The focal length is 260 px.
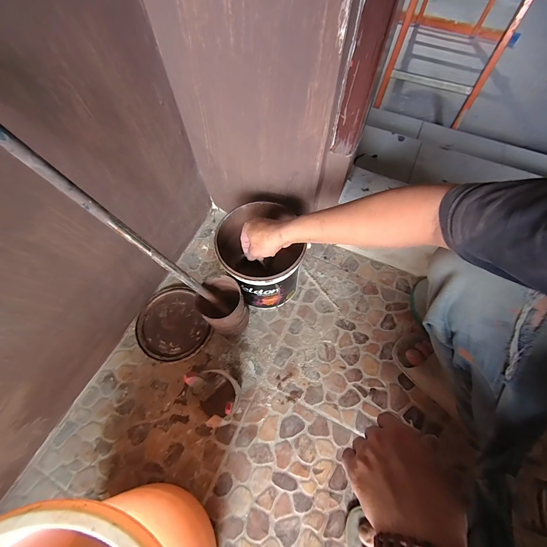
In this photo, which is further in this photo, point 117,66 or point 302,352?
point 302,352

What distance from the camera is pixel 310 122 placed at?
0.417 meters

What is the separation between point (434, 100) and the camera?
52.79 inches

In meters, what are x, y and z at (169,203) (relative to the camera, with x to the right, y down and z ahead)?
(-0.238, -0.159, 0.603)

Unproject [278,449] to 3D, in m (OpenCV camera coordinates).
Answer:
(0.010, 0.348, 0.522)

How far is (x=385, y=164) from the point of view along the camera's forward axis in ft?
2.613

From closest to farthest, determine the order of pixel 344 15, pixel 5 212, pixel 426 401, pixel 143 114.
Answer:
pixel 344 15
pixel 5 212
pixel 143 114
pixel 426 401

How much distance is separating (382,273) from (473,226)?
44.1cm

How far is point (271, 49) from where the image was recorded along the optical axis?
1.167ft

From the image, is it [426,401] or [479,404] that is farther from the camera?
[426,401]

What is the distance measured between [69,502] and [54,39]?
0.513 metres

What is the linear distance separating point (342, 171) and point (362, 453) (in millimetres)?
459

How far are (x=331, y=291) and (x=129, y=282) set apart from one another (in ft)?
1.548

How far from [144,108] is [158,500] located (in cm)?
62.3

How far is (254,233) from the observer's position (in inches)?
17.55

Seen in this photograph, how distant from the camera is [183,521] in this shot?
387 mm

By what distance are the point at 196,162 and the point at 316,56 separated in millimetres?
366

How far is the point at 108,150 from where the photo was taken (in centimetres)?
41.8

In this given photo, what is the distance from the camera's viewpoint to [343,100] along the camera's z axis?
1.335 ft

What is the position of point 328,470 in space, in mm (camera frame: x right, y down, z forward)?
(105, 378, 507)

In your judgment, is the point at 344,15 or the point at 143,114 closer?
the point at 344,15

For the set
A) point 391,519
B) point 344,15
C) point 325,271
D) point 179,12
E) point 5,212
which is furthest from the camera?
point 325,271

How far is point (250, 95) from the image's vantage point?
42.2 centimetres
